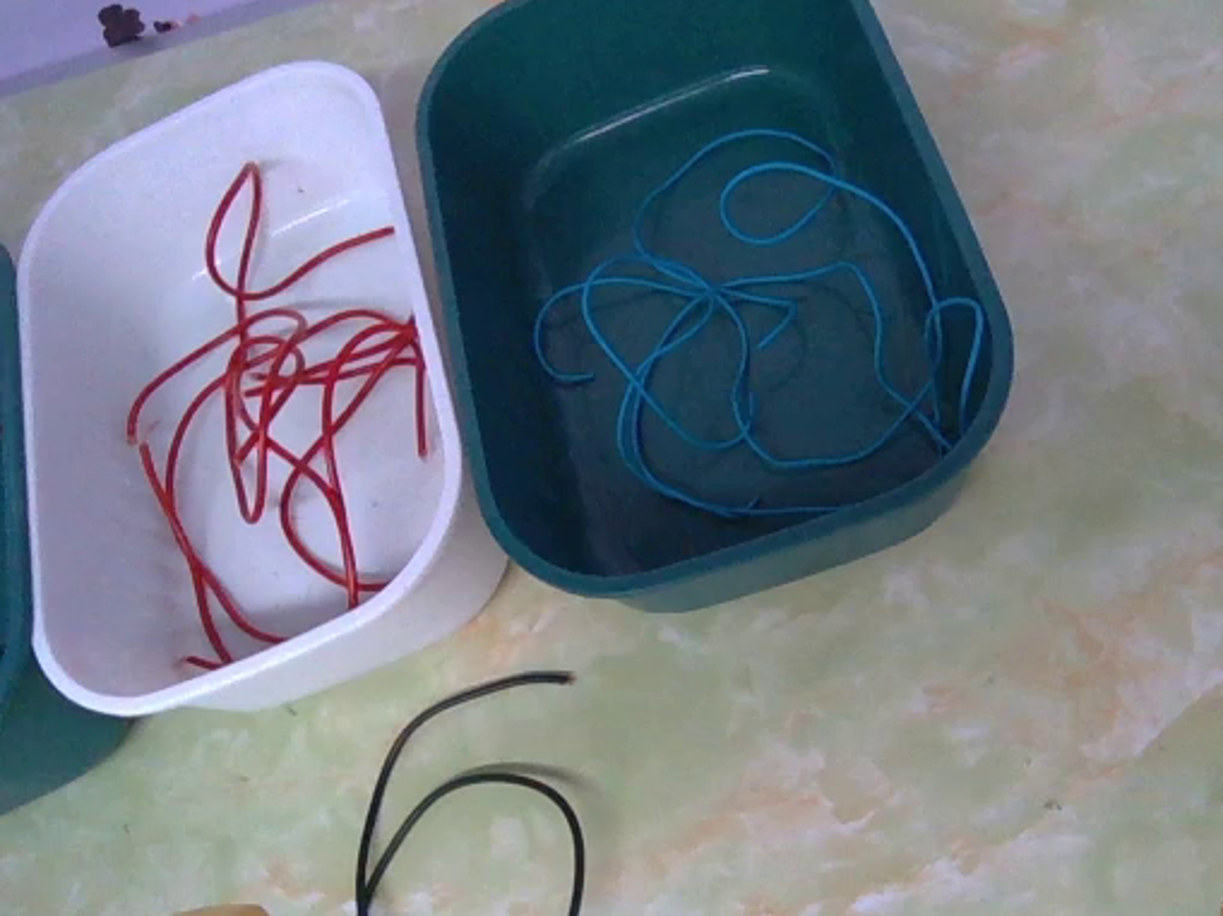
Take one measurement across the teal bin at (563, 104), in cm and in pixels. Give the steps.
Actual size ≈ 16.8 cm
Opposite edges: (449, 330), (976, 238)
Size in pixels = √((976 - 449)² + (330 - 238)²) = 535 px
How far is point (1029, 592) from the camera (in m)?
0.303
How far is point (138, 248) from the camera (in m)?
0.402
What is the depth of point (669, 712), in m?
0.319
